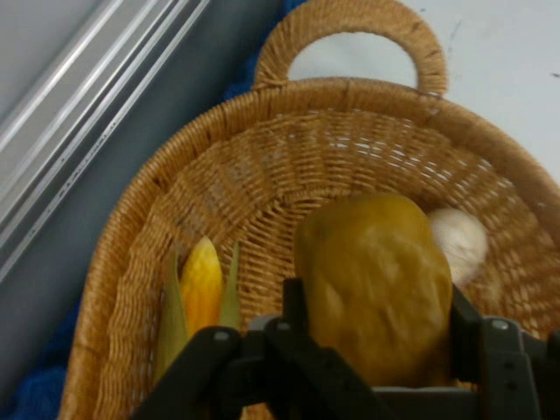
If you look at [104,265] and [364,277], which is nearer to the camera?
[364,277]

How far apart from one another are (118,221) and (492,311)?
220 millimetres

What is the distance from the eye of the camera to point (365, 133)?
34.2 centimetres

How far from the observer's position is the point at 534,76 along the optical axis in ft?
1.370

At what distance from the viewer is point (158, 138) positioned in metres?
0.418

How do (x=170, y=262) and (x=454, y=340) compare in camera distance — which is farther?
(x=170, y=262)

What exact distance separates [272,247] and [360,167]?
78mm

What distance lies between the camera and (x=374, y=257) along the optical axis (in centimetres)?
15.3

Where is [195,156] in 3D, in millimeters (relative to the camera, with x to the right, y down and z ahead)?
(-53, -33, 329)

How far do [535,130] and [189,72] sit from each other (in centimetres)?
27.1

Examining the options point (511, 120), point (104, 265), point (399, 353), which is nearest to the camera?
point (399, 353)

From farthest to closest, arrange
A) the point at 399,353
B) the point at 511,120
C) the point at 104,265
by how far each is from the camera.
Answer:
the point at 511,120 > the point at 104,265 > the point at 399,353

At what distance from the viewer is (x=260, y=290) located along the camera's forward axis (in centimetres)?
33.8

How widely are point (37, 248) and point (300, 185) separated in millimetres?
190

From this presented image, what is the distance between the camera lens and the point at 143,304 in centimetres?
30.4

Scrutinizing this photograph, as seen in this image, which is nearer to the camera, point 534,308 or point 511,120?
point 534,308

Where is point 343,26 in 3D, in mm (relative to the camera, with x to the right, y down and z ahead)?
(36, -104, 302)

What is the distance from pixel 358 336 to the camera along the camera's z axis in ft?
0.484

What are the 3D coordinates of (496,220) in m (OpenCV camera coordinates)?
(0.128, 0.006, 0.317)

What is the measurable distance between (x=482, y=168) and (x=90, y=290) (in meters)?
0.232

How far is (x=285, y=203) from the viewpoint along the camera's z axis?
1.155 ft

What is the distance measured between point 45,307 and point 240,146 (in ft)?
0.590

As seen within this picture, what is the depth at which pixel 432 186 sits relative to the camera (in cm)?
33.5
